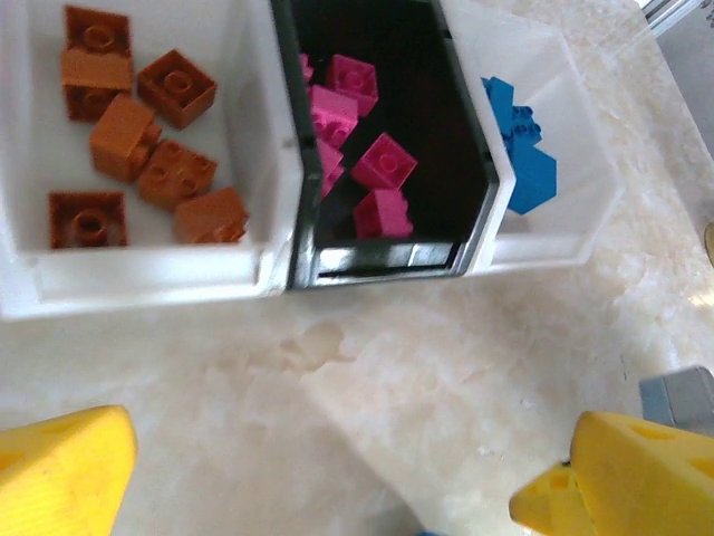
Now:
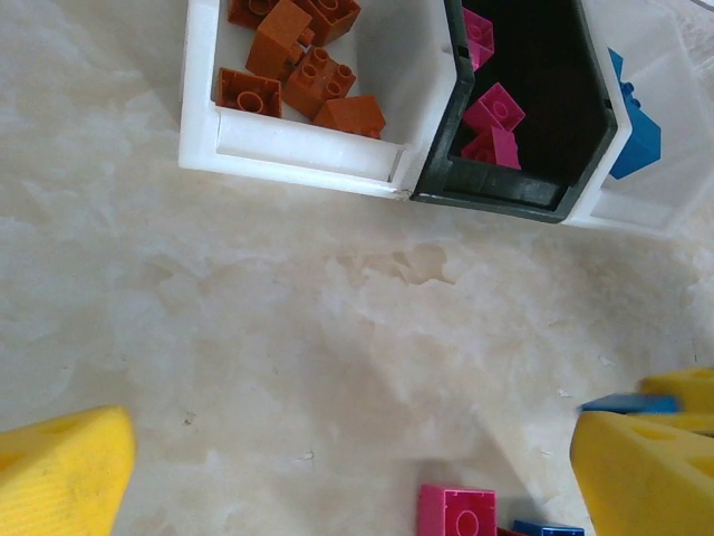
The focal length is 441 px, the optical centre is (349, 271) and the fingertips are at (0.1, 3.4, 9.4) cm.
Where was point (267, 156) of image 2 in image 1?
[105, 290]
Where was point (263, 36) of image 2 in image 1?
[97, 147]
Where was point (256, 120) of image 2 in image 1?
[82, 257]
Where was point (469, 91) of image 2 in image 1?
[322, 181]
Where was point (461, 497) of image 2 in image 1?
out of view
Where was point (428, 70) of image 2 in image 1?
[274, 168]
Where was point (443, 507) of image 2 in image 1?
out of view
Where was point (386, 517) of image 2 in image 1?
out of view
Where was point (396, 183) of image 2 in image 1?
[264, 282]
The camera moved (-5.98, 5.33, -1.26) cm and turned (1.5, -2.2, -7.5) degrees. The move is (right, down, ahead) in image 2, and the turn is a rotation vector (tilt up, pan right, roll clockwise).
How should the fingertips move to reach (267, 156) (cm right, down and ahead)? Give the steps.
Same point in image 1: (105, 290)
Lens distortion: small
Without the rotation = (105, 290) rotated by (-1.5, 2.2, 7.5) degrees = (125, 271)
Parallax in x = 125 - 267 = -142 px
Pixels from centre = 125 - 349 = -224 px
Depth = (focal length * move right - pixels from centre * move ahead) / parallax = (441 * (-5.98) - (-224) * (-1.26)) / (-142) = (-2637.18 - 282.24) / (-142) = -2919.42 / (-142) = 20.6 cm
Right of the camera = (x - centre x) * depth / focal length = (267 - 349) * 20.6 / 441 = -3.8 cm
Down from the camera = (y - centre y) * depth / focal length = (156 - 271) * 20.6 / 441 = -5.4 cm
From the fingertips = (right, down, depth) - fingertips = (-3.8, -5.4, 20.6) - (0.1, 3.4, 9.4) = (-3.9, -8.8, 11.2) cm
If I closed now, would that point be between the fingertips? no
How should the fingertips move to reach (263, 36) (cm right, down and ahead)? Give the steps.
Same point in image 1: (97, 147)
Lens distortion: small
Without the rotation = (97, 147) rotated by (-1.5, 2.2, 7.5) degrees = (138, 132)
Parallax in x = 138 - 263 = -125 px
Pixels from centre = 138 - 349 = -211 px
Depth = (focal length * move right - pixels from centre * move ahead) / parallax = (441 * (-5.98) - (-211) * (-1.26)) / (-125) = (-2637.18 - 265.86) / (-125) = -2903.04 / (-125) = 23.2 cm
Right of the camera ≈ -4.6 cm
Down from the camera ≈ -12.5 cm
From the fingertips = (right, down, depth) - fingertips = (-4.6, -12.5, 23.2) - (0.1, 3.4, 9.4) = (-4.7, -15.9, 13.8) cm
If I closed now, would that point be between the fingertips? no
